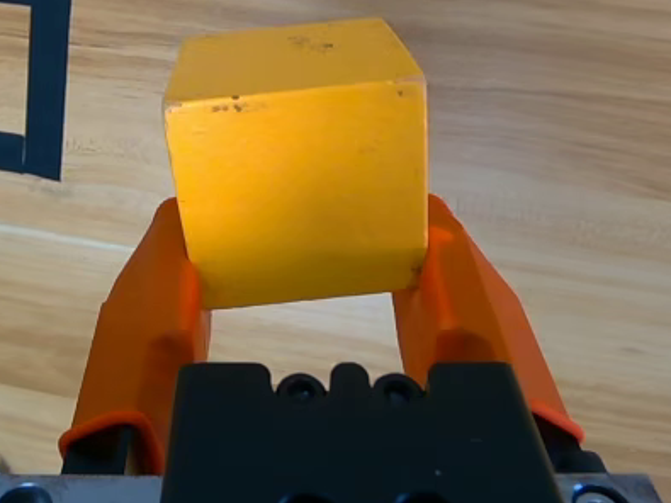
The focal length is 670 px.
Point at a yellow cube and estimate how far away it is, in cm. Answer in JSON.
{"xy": [298, 128], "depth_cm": 11.3}
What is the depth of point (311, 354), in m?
0.332
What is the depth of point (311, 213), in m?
0.119
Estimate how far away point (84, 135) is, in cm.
32.3
